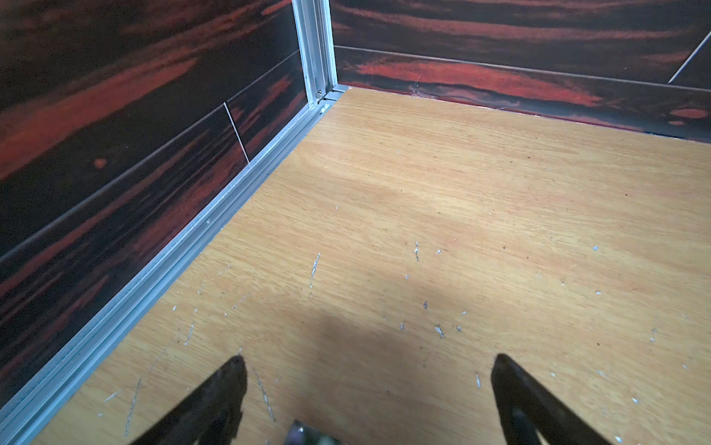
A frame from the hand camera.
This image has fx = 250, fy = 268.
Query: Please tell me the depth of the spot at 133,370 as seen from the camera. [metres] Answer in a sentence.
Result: The camera's distance to the spot at 133,370 comes out to 0.162 m.
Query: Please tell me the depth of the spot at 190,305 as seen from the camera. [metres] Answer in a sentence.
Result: The camera's distance to the spot at 190,305 comes out to 0.189 m.
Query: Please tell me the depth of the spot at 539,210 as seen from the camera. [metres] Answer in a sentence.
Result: The camera's distance to the spot at 539,210 comes out to 0.236 m.
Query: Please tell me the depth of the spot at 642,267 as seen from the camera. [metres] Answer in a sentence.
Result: The camera's distance to the spot at 642,267 comes out to 0.197 m.
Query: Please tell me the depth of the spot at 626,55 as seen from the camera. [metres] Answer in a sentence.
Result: The camera's distance to the spot at 626,55 comes out to 0.275 m.
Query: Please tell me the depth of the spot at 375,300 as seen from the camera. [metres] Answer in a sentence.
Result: The camera's distance to the spot at 375,300 comes out to 0.186 m.
